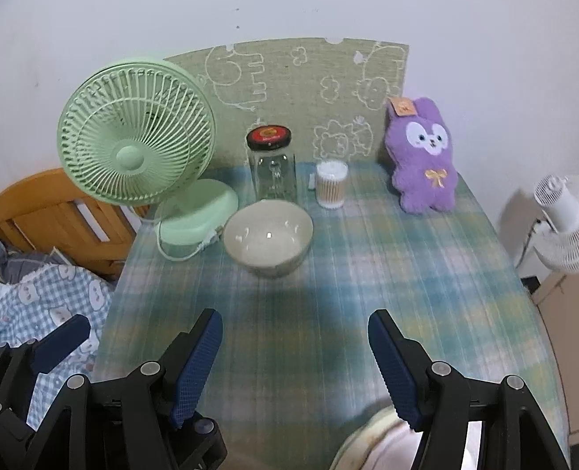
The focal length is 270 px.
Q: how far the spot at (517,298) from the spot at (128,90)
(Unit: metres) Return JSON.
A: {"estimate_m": 0.618}
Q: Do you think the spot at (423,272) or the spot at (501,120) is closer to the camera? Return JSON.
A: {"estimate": "spot at (423,272)"}
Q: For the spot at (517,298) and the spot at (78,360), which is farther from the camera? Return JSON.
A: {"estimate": "spot at (78,360)"}
